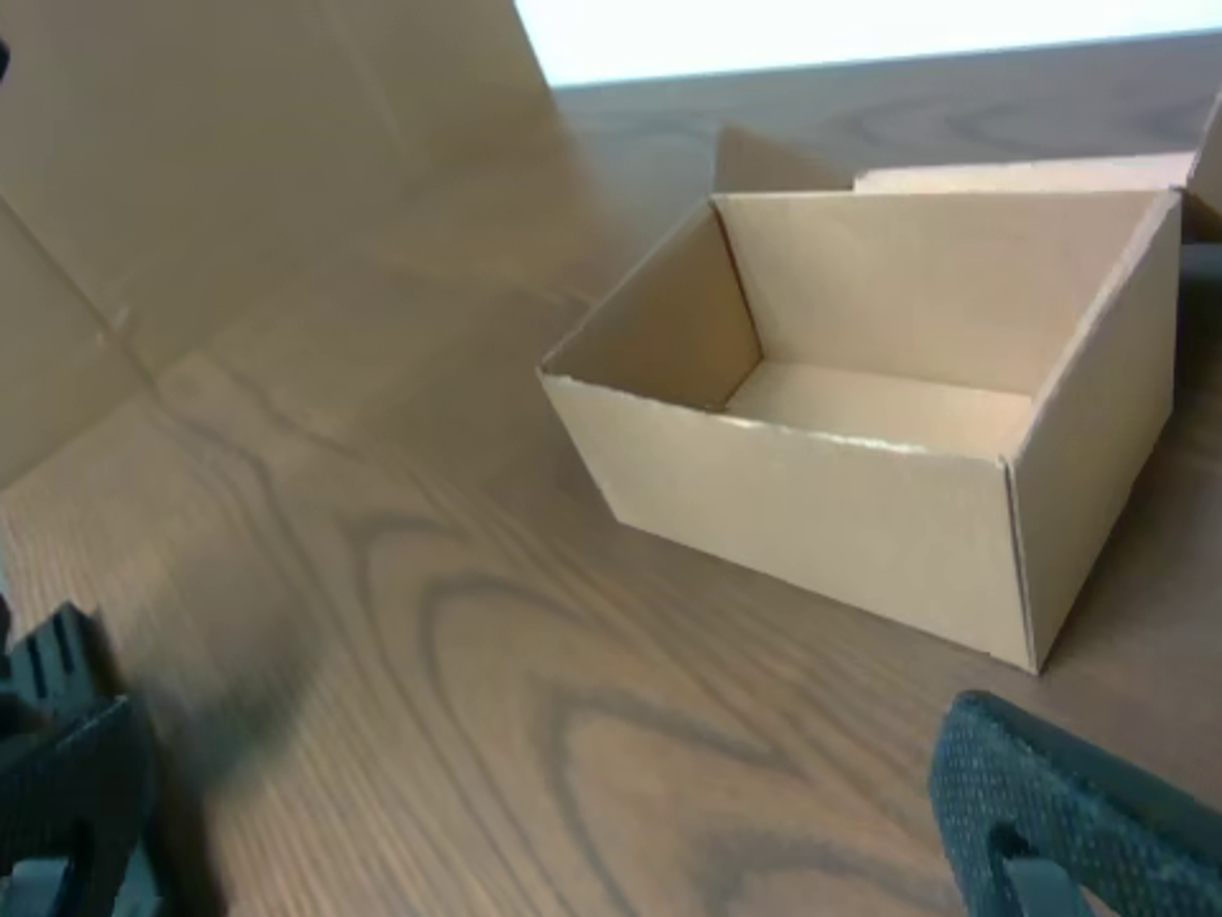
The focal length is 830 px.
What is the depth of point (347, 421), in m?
0.613
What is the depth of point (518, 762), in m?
0.333
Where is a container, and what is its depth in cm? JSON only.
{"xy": [846, 520], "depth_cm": 27.7}
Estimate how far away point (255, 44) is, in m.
0.856
